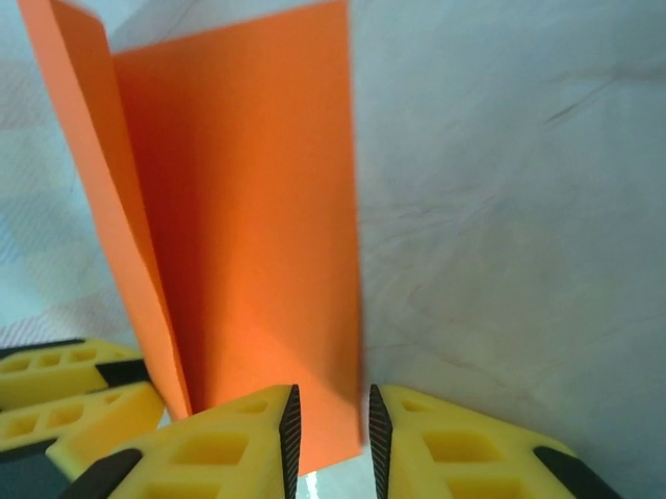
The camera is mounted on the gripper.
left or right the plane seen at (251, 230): left
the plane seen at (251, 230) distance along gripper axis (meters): 0.027
